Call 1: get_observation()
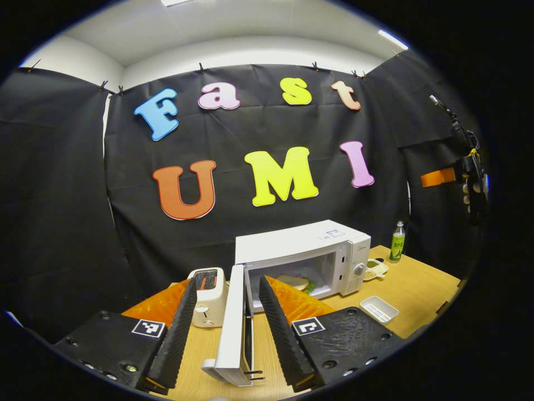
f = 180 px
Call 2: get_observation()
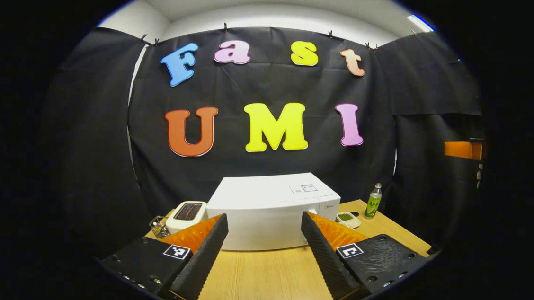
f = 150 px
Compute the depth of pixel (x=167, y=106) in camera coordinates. Around 68.3cm.
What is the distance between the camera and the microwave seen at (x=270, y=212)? I'd say 38.1cm.
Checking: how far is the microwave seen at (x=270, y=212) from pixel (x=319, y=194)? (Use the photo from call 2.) It comes to 16.2cm.
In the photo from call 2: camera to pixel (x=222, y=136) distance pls Roughly 76.9cm.
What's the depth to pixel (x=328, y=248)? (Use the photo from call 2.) It's roughly 7.0cm from the lens.
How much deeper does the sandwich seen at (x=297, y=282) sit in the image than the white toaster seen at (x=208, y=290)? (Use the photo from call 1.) Close to 11.6cm.
